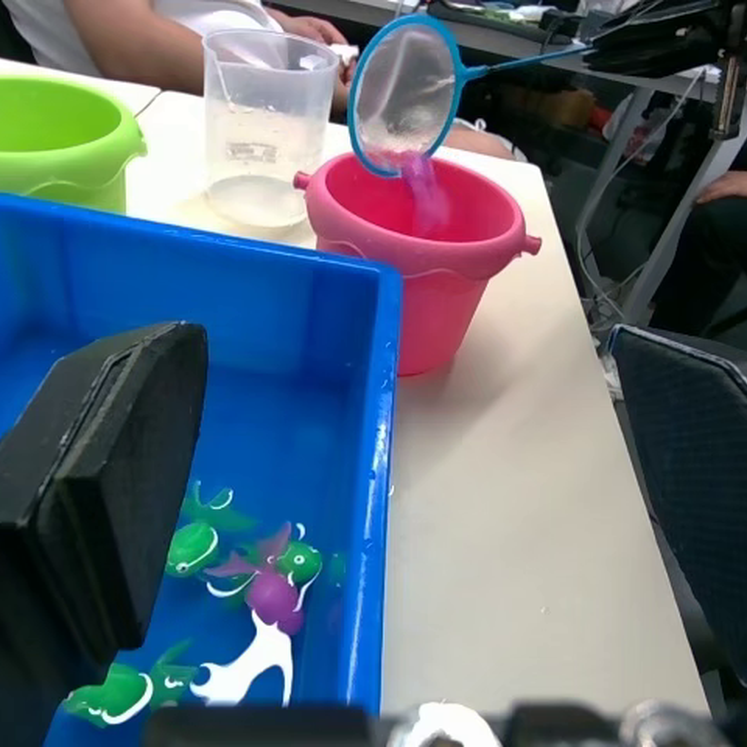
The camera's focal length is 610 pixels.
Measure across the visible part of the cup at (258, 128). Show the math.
Real size: about 8.5 cm
Opposite edges: (206, 128), (324, 128)
Apparent size = 324 - 206 = 118 px
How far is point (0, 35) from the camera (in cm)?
91.0
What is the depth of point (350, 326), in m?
0.291
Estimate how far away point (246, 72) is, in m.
0.391
